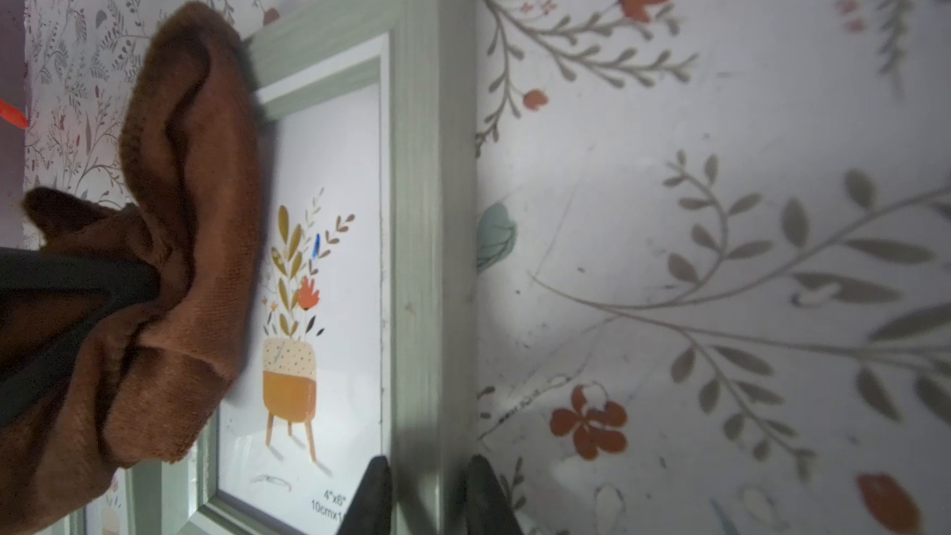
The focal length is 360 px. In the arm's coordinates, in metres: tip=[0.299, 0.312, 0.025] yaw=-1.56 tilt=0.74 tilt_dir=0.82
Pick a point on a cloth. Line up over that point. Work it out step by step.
Cloth: pixel (185, 182)
Where the gripper would land: (430, 482)
Error right in the picture ~ -0.097 m
Error up in the picture ~ 0.083 m
Picture right, in the arm's axes = (cos(yaw), sin(yaw)) = (cos(-1.56), sin(-1.56)) = (0.011, -1.000)
Picture up, in the arm's axes = (-sin(yaw), cos(yaw)) = (1.000, 0.011)
Move = error right * picture right + error up * picture up = -0.097 * (0.011, -1.000) + 0.083 * (1.000, 0.011) = (0.082, 0.098) m
Target = tip + move = (0.299, 0.312) + (0.082, 0.098) = (0.381, 0.410) m
Distance to move = sqrt(0.082**2 + 0.098**2) = 0.128 m
Lined up to begin with (within 0.02 m)? 0.128 >= 0.02, so no
